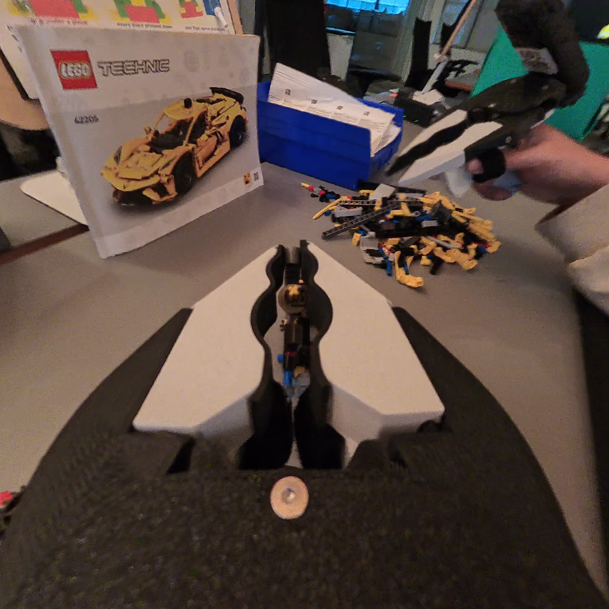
| pixel (x=46, y=387) z distance from camera | 22.0cm |
| larger camera distance pixel (x=96, y=348) or pixel (x=511, y=148) | pixel (x=511, y=148) |
| depth to pixel (x=573, y=448) | 25.1cm |
| pixel (x=214, y=504) camera distance | 5.2cm |
| pixel (x=101, y=263) depth estimate | 31.3cm |
